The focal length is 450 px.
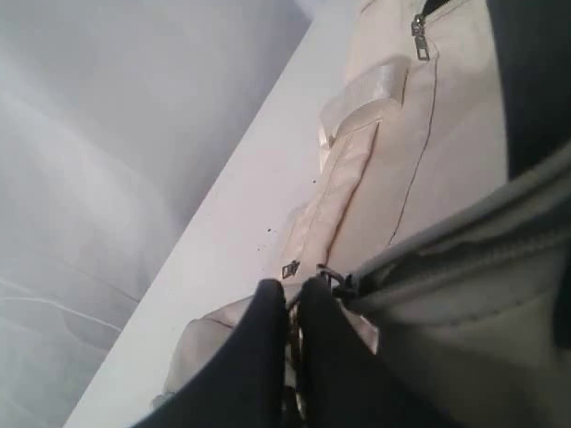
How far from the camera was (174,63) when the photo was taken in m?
0.73

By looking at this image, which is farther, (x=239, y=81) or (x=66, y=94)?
(x=239, y=81)

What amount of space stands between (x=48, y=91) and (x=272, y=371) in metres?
0.64

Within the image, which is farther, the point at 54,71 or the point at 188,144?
the point at 188,144

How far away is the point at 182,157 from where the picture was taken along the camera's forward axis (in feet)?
2.54

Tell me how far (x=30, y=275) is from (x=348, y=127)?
1.553 ft

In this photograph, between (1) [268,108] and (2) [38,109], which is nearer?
(2) [38,109]

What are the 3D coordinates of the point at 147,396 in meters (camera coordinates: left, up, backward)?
(0.160, -0.213, -0.546)

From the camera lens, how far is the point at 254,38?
85.1 centimetres

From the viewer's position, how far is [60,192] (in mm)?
637

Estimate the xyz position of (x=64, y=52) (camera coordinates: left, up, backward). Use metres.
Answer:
(0.295, 0.216, -0.607)

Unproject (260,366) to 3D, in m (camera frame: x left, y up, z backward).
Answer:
(0.004, -0.026, -0.079)

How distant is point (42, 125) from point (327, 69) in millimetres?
423

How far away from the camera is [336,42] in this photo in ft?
2.50

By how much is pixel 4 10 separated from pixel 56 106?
125 mm

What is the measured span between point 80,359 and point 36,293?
0.418 feet

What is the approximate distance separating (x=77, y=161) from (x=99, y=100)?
9.4cm

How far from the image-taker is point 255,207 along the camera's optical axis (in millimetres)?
630

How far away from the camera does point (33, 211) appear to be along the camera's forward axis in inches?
24.20

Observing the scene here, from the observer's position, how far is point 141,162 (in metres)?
0.72

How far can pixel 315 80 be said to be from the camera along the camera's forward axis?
73.2 cm
